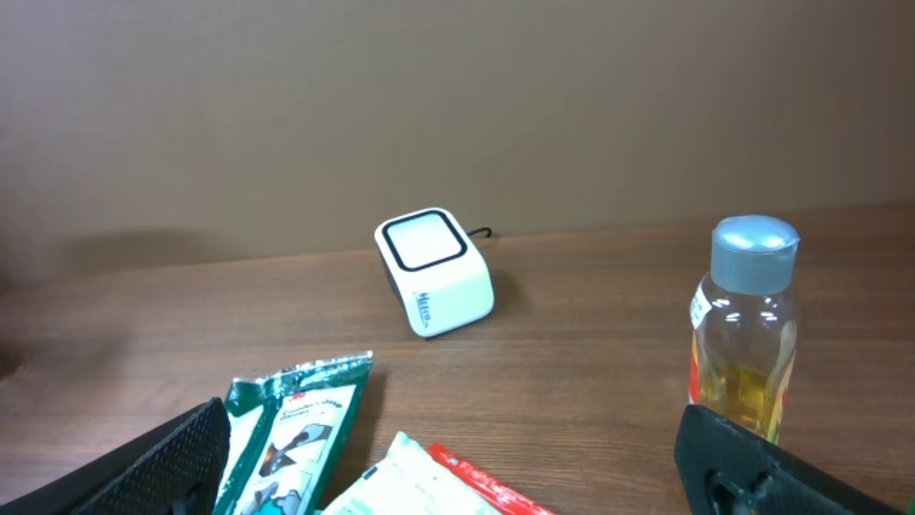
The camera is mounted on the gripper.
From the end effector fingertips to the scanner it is 34.8 cm.
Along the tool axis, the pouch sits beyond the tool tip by 12.0 cm.
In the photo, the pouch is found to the left of the gripper.
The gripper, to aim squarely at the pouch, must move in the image down.
